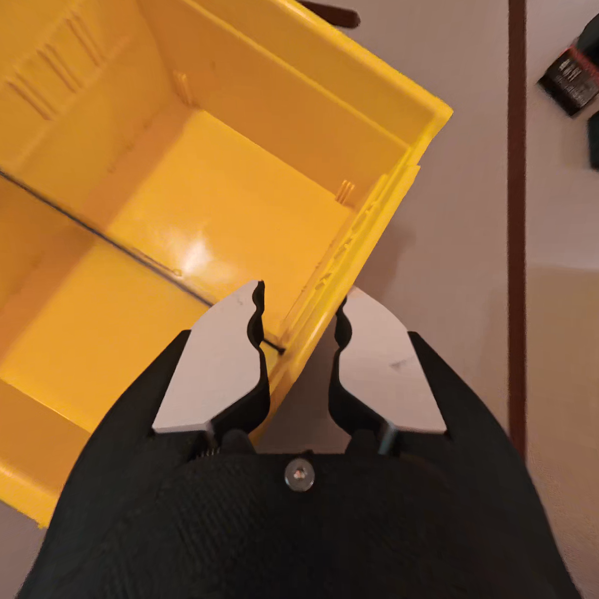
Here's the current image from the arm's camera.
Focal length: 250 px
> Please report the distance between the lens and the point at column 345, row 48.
Close to 12.5 centimetres.
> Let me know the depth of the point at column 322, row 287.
Estimated at 13.9 centimetres.
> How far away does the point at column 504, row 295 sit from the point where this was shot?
About 22.9 centimetres from the camera.
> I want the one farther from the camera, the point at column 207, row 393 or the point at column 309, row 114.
the point at column 309, row 114
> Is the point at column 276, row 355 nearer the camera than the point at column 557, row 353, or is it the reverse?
Should be the point at column 276, row 355.
